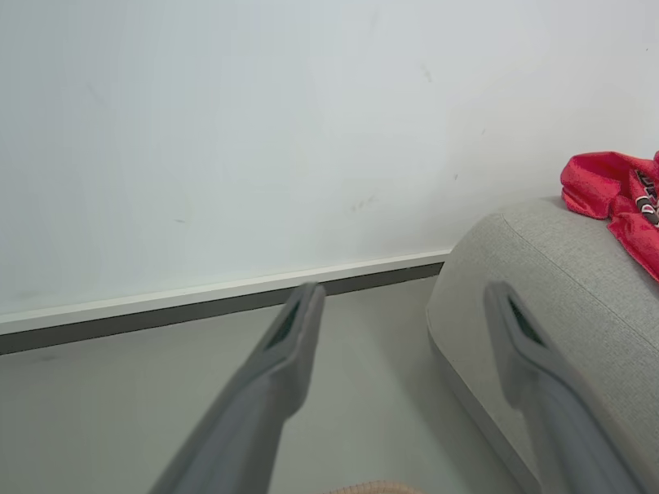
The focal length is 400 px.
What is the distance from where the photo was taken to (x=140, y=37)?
46.9cm

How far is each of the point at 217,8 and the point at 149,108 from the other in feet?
0.460

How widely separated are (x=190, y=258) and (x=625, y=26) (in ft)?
2.934

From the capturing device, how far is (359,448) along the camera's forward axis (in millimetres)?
562

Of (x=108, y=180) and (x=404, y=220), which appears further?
(x=404, y=220)

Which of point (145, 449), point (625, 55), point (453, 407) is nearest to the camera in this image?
point (145, 449)

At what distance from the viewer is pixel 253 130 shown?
0.574 metres

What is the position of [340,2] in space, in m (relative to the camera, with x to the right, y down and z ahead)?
(0.015, -0.308, 0.512)

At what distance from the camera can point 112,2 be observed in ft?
1.455

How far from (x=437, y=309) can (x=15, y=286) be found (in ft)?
1.911

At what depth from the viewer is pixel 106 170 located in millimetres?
541

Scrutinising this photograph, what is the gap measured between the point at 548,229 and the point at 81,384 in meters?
0.674

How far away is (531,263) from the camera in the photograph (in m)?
0.444

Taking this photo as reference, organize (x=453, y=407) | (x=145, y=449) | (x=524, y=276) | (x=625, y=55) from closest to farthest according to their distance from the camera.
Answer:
1. (x=524, y=276)
2. (x=145, y=449)
3. (x=453, y=407)
4. (x=625, y=55)

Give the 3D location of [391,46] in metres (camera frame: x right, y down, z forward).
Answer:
(0.089, -0.285, 0.567)

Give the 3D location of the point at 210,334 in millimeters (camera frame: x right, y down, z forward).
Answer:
(-198, 148, 704)

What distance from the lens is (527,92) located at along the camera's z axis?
0.698m

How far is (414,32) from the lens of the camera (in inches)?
22.27

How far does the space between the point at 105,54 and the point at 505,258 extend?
1.666 ft

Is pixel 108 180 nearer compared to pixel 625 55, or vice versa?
pixel 108 180

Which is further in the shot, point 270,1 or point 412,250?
point 412,250

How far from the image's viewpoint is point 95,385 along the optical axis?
606 millimetres

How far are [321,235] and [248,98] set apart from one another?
26.8 centimetres
